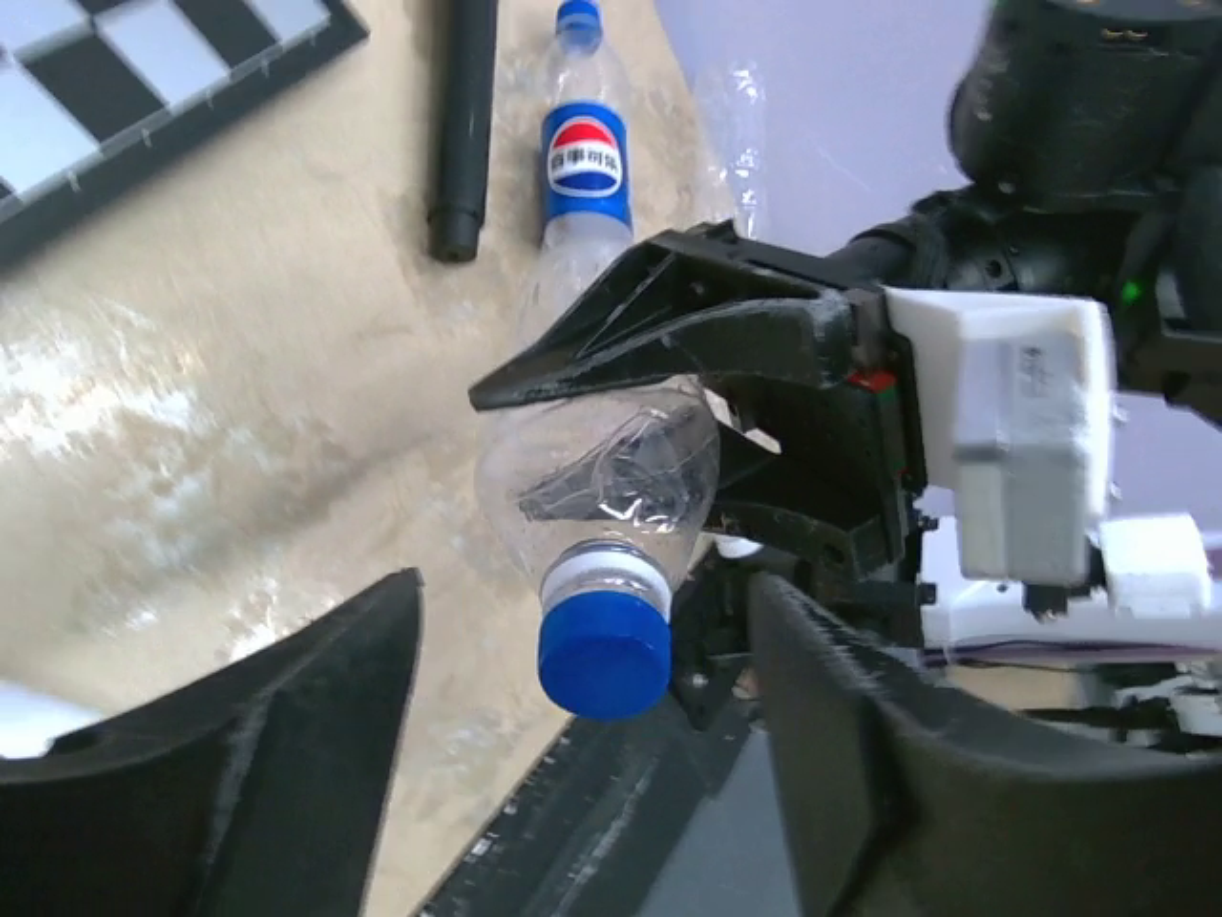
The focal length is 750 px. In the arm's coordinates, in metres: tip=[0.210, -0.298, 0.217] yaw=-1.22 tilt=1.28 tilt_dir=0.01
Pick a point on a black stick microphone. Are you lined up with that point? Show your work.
Black stick microphone: pixel (461, 125)
Where the gripper would land if it went straight down: (185, 631)
Offset right in the picture ≈ 0.085 m
Offset up in the picture ≈ 0.271 m
Picture right, in the arm's axes = (cos(yaw), sin(yaw)) = (cos(-1.22), sin(-1.22)) = (0.344, -0.939)
Picture up, in the arm's axes = (-sin(yaw), cos(yaw)) = (0.939, 0.344)
Move = offset right × picture right + offset up × picture up = 0.085 × (0.344, -0.939) + 0.271 × (0.939, 0.344) = (0.284, 0.013) m
New position = tip + move = (0.210, -0.298) + (0.284, 0.013) = (0.494, -0.285) m
Distance to move = √(0.284² + 0.013²) = 0.284 m
Lined up (within 0.02 m)? 0.284 ≥ 0.02, so no
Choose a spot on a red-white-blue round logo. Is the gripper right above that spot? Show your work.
Red-white-blue round logo: pixel (583, 161)
Where the gripper would land if it went straight down: (185, 631)
Offset right in the picture ≈ 0.157 m
Offset up in the picture ≈ 0.278 m
Picture right, in the arm's axes = (cos(yaw), sin(yaw)) = (cos(-1.22), sin(-1.22)) = (0.344, -0.939)
Picture up, in the arm's axes = (-sin(yaw), cos(yaw)) = (0.939, 0.344)
Move = offset right × picture right + offset up × picture up = 0.157 × (0.344, -0.939) + 0.278 × (0.939, 0.344) = (0.315, -0.052) m
New position = tip + move = (0.210, -0.298) + (0.315, -0.052) = (0.525, -0.350) m
Distance to move = √(0.315² + (-0.052)²) = 0.319 m
Lined up (within 0.02 m)? 0.319 ≥ 0.02, so no
